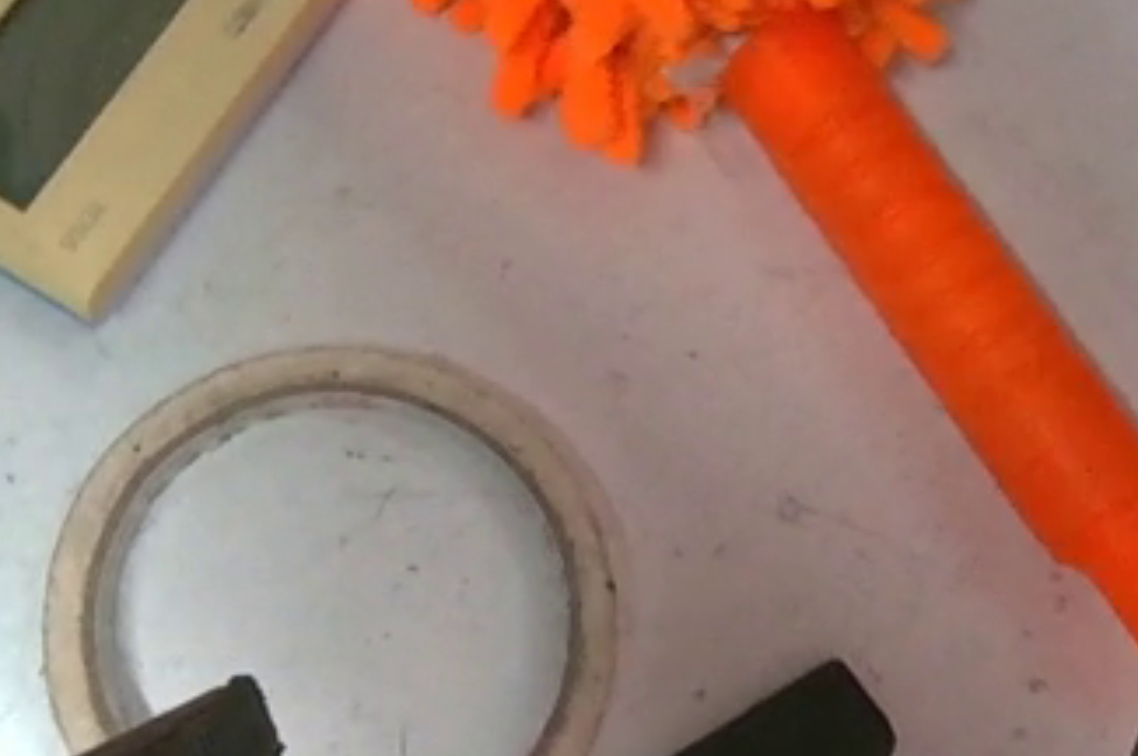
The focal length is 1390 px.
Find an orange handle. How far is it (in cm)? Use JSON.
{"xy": [943, 278], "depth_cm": 23.0}
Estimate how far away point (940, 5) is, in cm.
27.1
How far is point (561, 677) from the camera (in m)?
0.240
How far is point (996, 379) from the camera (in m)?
0.229
